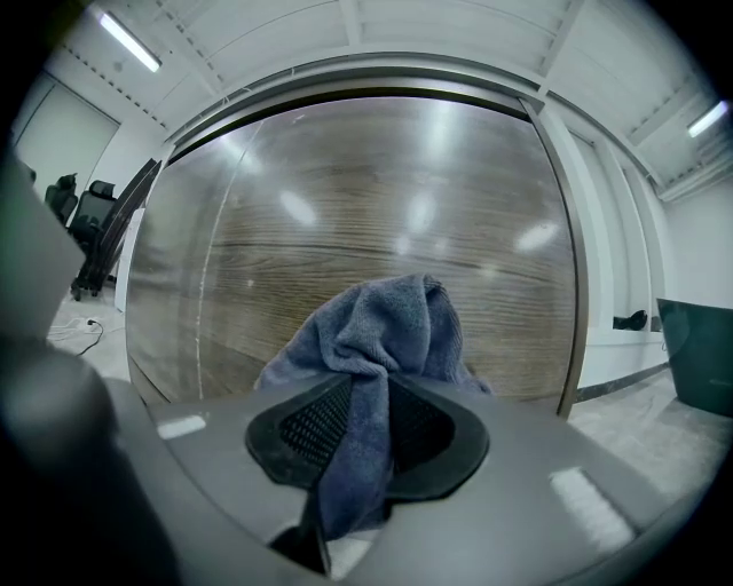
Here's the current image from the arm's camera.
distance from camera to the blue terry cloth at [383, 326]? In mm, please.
101 millimetres or so.
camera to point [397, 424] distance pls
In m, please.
Depth: 0.084 metres.
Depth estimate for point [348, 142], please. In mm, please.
Looks like 135 millimetres.
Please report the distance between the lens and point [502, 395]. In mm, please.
Depth: 97 millimetres.
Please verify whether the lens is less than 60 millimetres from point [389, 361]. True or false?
false
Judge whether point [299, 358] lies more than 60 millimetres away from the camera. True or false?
true
